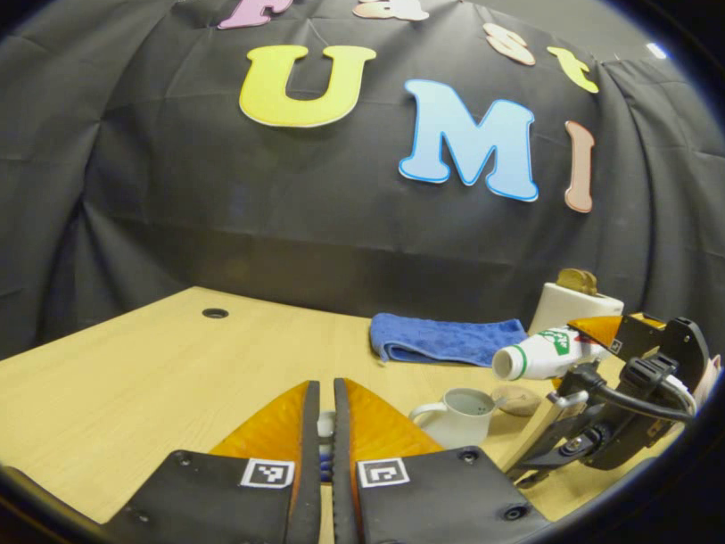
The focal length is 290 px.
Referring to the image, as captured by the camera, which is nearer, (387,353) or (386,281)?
(387,353)

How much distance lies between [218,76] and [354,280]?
2.471ft

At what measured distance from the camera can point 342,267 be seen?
2.266ft

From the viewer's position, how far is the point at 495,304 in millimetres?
718

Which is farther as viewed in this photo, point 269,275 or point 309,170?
point 269,275

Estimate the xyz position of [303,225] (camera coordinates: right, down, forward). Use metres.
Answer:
(-0.141, -0.128, 0.662)

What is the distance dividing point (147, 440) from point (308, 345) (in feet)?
1.166

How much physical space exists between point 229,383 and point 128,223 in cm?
62.8

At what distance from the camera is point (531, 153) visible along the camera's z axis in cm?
64.2

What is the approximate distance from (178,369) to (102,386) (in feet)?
0.395

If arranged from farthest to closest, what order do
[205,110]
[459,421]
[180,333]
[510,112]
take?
[510,112] > [205,110] > [180,333] > [459,421]

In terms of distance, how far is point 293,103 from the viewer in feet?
1.877

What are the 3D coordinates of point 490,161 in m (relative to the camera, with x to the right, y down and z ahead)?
(0.353, -0.320, 0.646)

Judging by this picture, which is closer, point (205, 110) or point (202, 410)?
point (202, 410)

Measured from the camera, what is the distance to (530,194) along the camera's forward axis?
0.659 m

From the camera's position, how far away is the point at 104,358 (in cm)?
25.8

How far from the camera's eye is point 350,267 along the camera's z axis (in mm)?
691

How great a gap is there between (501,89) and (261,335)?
987 millimetres

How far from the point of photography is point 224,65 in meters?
0.519

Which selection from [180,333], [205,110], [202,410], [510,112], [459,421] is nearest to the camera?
[459,421]

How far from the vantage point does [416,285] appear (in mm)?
703

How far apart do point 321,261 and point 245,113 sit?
1.571 feet

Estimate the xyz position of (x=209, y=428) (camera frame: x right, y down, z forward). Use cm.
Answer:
(-15.2, 19.4, 22.3)
